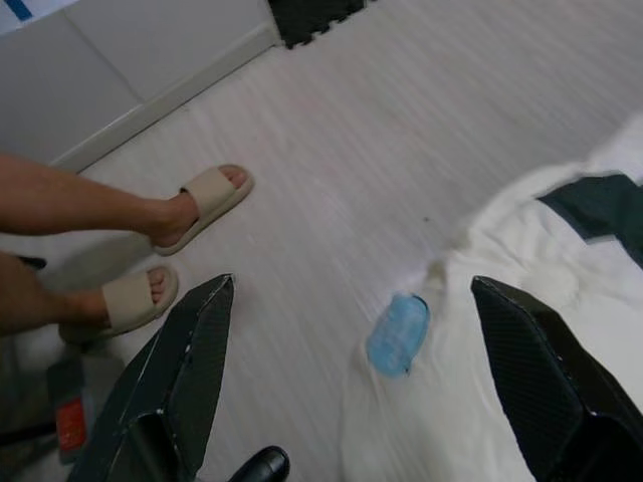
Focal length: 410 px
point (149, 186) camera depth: 953 millimeters
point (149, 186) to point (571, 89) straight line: 955 millimeters
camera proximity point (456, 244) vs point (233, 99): point (456, 244)
